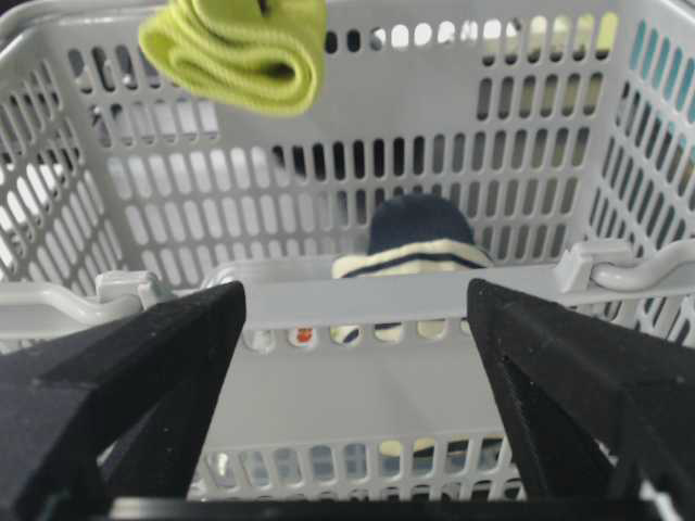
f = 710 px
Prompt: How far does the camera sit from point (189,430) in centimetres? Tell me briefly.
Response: The range from the camera to point (189,430) is 12.4 centimeters.

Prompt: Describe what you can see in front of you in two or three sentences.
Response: My two dark gripper fingers reach in from the bottom of the view, over a light grey plastic basket with slotted sides. A folded yellow-green cloth hangs over the far rim, and a navy and cream striped item sits inside the basket.

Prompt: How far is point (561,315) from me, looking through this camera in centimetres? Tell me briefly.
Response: The z-distance from the camera to point (561,315) is 12.1 centimeters.

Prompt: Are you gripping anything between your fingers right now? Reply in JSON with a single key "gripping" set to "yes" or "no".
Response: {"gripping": "no"}

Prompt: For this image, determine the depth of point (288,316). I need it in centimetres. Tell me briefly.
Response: Point (288,316) has a depth from the camera of 21.5 centimeters.

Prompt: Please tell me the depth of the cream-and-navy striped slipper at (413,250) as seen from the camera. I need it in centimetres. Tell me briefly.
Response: In this image, the depth of the cream-and-navy striped slipper at (413,250) is roughly 36.8 centimeters.

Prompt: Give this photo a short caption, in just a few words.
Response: Gripper over a grey plastic basket

